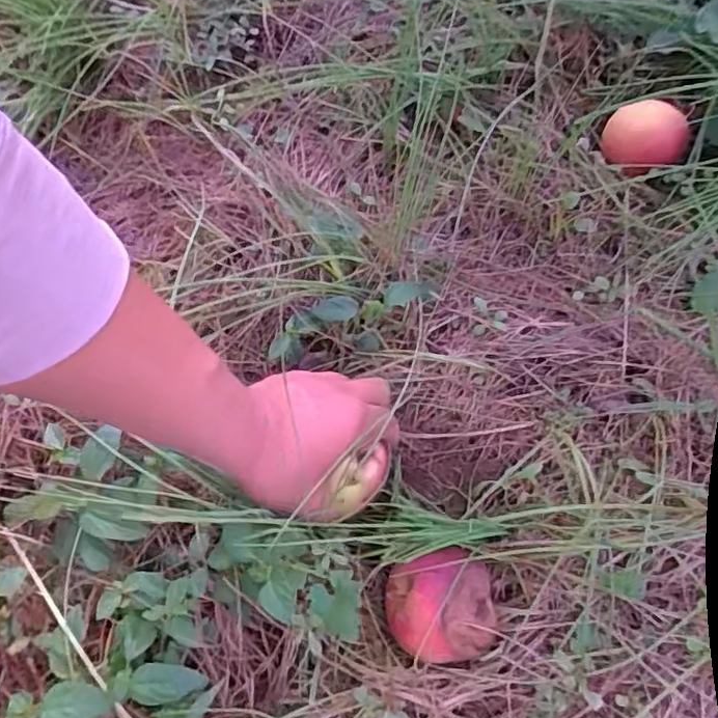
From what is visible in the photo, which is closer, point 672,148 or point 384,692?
point 384,692

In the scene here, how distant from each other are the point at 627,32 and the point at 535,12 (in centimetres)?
10.3

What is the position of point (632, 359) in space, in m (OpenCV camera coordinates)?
(0.229, 0.000, 0.524)

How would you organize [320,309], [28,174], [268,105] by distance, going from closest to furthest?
[28,174] < [320,309] < [268,105]

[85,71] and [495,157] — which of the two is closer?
[495,157]

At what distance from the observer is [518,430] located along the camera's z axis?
0.527 m

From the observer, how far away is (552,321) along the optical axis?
0.544 metres

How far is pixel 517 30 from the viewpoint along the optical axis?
57.9 centimetres

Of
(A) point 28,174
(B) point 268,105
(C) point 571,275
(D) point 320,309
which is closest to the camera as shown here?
(A) point 28,174

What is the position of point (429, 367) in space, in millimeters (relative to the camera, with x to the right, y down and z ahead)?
(58, 7, 517)

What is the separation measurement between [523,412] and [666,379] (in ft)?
0.379

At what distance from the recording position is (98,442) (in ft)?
1.482

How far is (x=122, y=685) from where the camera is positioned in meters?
0.374

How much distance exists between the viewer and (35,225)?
0.808 feet

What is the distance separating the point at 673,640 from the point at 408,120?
508 mm

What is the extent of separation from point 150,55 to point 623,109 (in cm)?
46.9

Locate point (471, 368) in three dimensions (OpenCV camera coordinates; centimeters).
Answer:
(9.4, 0.8, 52.0)

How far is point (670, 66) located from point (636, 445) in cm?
35.4

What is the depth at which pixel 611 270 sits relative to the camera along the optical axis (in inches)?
22.06

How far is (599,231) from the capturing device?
56.4 centimetres

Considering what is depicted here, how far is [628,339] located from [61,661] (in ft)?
1.591

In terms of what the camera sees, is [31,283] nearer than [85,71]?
Yes

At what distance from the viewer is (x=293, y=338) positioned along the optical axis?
0.561 metres
